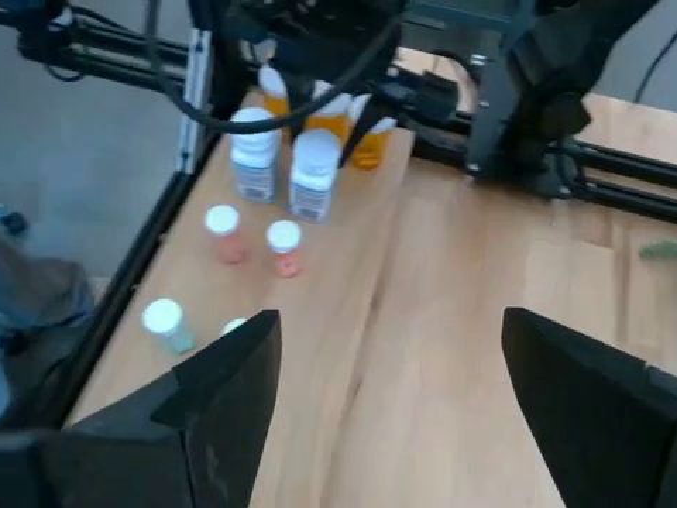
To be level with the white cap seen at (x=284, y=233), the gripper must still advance 251 millimetres.
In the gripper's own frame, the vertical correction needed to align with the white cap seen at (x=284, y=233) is 61 millimetres down.
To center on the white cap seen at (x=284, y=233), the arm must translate left.
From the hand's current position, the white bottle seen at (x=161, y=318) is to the left.
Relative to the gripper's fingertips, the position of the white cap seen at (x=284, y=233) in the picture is higher.
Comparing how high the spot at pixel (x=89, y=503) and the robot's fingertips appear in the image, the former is lower.
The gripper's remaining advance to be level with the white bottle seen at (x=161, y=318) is 191 millimetres.
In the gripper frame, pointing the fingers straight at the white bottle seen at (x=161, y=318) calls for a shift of 148 millimetres to the left and 105 millimetres down.
